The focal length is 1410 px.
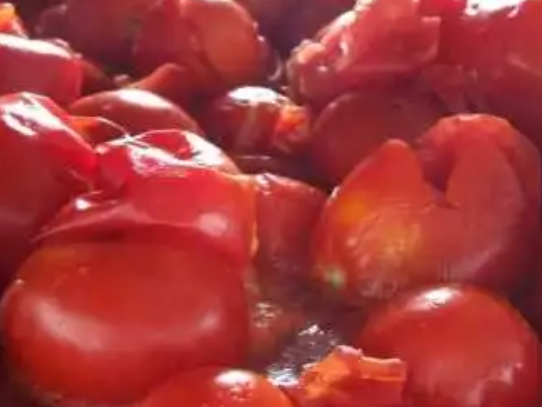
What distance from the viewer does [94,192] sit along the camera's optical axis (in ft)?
1.85

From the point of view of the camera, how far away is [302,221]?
0.63 meters

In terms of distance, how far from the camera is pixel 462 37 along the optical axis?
0.66m

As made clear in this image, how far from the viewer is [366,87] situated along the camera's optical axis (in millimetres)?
674

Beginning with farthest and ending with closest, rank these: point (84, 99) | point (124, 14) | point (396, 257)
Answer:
1. point (124, 14)
2. point (84, 99)
3. point (396, 257)

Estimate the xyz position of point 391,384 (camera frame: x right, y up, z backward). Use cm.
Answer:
(4, -6, -51)

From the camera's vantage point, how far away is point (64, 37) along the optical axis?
87cm

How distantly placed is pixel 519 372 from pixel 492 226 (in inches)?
3.1

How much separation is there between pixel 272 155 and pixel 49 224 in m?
0.16

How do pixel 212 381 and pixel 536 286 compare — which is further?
pixel 536 286

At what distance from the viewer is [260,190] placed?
2.06 feet

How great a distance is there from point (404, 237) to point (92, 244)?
131mm

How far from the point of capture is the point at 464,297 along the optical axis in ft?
1.76

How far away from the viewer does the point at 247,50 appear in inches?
30.5

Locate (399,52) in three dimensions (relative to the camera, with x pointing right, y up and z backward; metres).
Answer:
(0.06, 0.07, -0.67)

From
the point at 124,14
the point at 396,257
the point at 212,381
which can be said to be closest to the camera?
the point at 212,381

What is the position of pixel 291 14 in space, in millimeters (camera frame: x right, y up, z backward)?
(13, 119, -882)

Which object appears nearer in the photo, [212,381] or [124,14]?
[212,381]

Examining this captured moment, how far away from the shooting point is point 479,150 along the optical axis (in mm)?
597

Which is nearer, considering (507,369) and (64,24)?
(507,369)

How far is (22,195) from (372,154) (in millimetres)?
154

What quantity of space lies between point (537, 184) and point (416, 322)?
118mm

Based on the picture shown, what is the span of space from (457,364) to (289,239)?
0.13m
